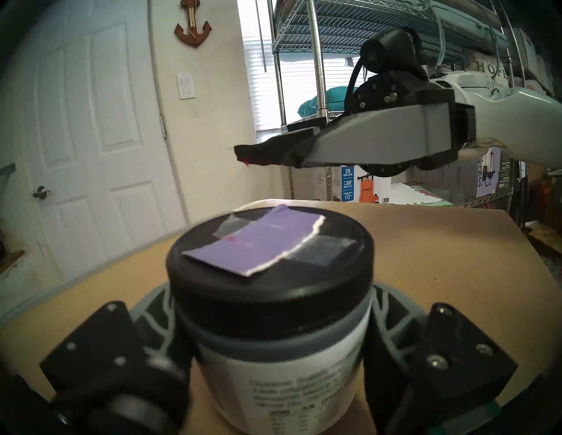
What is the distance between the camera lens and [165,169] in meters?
0.992

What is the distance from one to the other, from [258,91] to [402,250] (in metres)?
1.061

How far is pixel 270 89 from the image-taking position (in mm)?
1029

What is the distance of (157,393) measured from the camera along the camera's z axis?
4.5cm

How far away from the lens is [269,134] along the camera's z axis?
1108mm

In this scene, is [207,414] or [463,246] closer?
[207,414]

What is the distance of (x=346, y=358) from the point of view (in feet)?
0.205

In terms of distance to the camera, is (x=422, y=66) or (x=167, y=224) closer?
(x=422, y=66)

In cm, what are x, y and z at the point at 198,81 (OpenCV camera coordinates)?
(-36.5, -60.7, 88.8)

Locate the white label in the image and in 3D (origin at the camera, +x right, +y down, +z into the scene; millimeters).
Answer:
(280, 380), at (0, 47, 56)

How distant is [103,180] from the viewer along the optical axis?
934mm

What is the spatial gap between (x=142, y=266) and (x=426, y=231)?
0.356 metres

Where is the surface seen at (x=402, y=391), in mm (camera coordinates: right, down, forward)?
(34, 48, 49)

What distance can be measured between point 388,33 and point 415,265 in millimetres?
203

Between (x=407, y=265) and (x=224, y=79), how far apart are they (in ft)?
3.447

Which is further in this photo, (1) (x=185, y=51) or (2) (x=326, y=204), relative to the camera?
(1) (x=185, y=51)

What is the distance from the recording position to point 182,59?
33.10 inches

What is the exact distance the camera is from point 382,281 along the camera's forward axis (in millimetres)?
177
